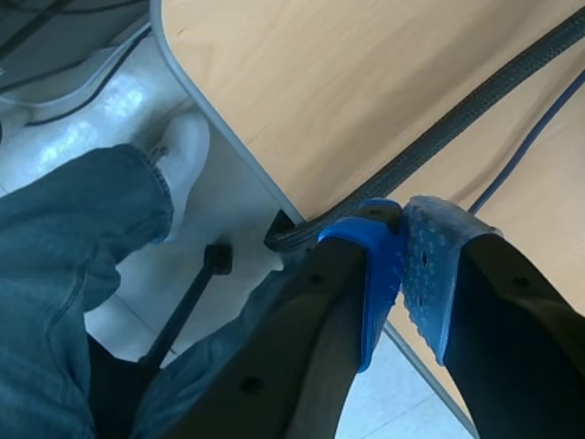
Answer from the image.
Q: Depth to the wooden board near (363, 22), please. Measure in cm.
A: 31.7 cm
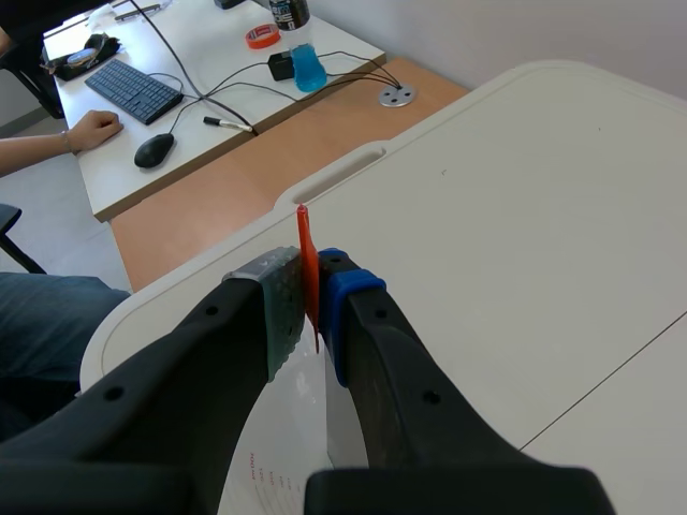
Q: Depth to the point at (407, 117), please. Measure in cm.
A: 78.3 cm
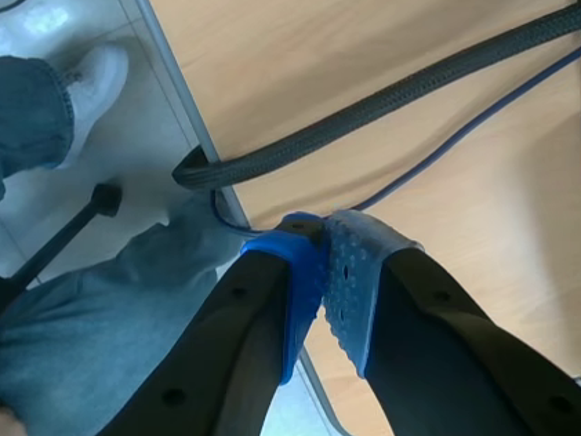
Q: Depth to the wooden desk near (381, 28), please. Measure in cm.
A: 32.8 cm
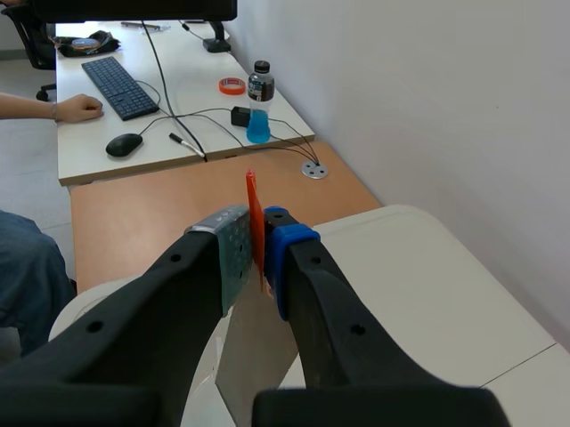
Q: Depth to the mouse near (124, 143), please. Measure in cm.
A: 89.8 cm
